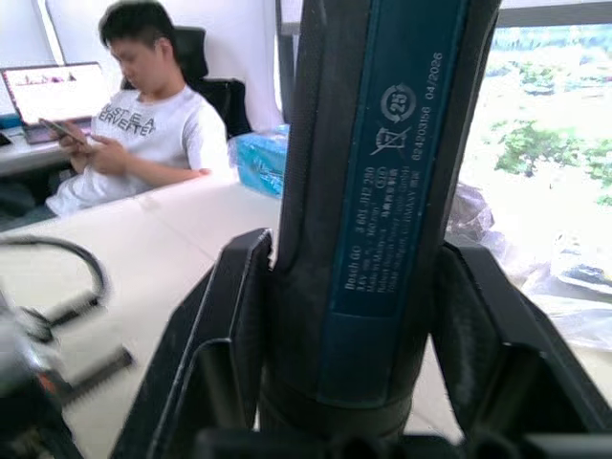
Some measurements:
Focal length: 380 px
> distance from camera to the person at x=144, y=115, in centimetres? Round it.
About 109 centimetres.
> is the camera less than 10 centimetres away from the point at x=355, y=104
yes
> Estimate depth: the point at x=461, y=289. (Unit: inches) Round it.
Roughly 3 inches from the viewpoint.
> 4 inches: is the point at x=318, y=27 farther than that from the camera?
no
